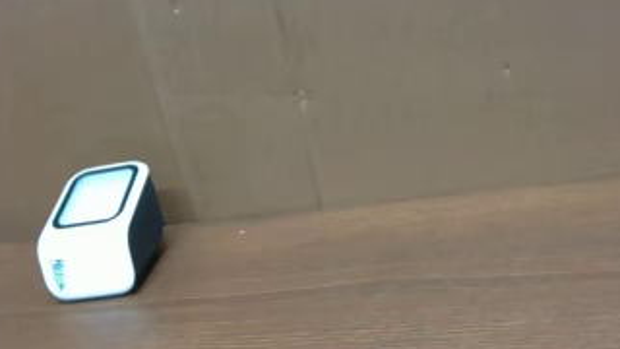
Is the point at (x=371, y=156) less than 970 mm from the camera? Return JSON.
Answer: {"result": true}
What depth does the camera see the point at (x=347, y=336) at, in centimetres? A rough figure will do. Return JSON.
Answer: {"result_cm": 43}
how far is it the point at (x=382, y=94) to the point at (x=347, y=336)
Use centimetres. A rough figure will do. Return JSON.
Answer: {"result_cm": 26}
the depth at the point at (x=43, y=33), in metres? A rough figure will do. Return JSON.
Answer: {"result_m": 0.66}
